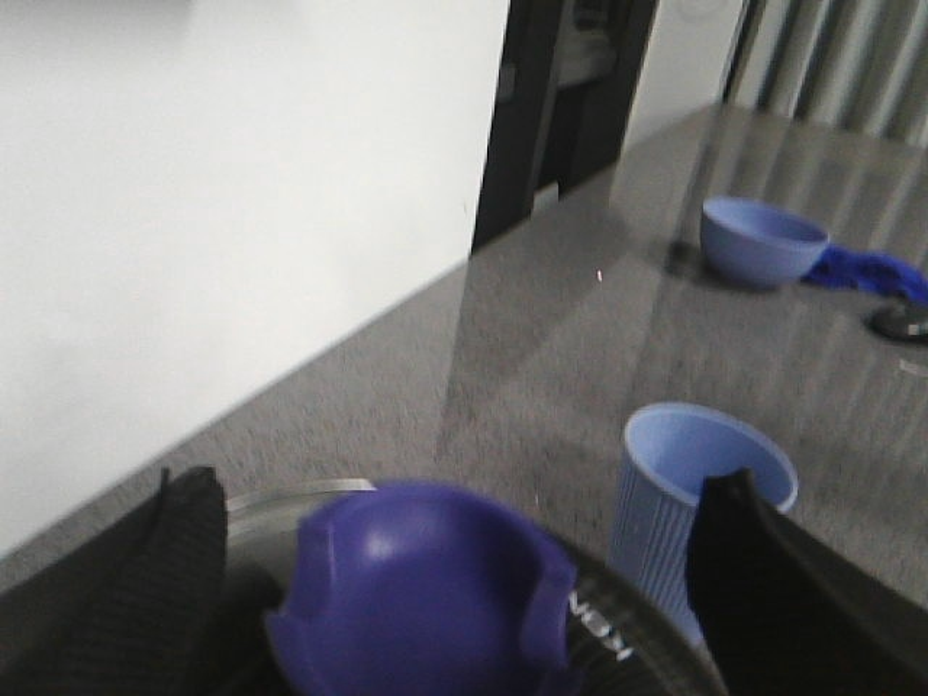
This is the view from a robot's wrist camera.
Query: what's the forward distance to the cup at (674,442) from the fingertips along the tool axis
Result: about 23.8 centimeters
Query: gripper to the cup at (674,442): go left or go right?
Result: right
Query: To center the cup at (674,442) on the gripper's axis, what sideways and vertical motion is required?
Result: 11.7 centimeters right, 12.5 centimeters down
